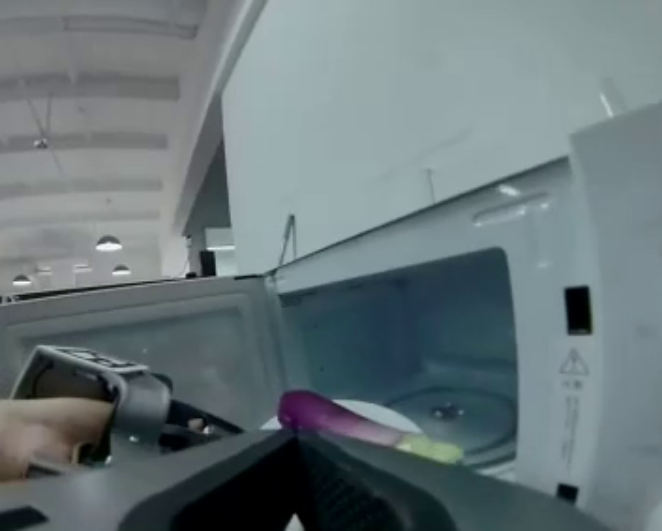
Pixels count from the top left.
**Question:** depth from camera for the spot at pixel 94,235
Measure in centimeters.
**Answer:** From where the picture was taken, the spot at pixel 94,235 is about 492.9 cm away.

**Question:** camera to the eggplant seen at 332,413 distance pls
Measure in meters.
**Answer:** The camera sees the eggplant seen at 332,413 at a depth of 0.197 m.

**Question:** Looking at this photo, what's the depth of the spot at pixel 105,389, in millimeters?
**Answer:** Measured from the camera, the spot at pixel 105,389 is 125 mm away.

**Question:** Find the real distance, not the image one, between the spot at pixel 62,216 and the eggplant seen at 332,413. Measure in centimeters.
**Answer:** The real-world distance between the spot at pixel 62,216 and the eggplant seen at 332,413 is approximately 715.8 cm.

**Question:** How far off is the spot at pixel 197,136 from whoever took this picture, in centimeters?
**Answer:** The camera is separated from the spot at pixel 197,136 by 214.6 cm.

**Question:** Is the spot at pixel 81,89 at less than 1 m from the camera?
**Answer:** No.

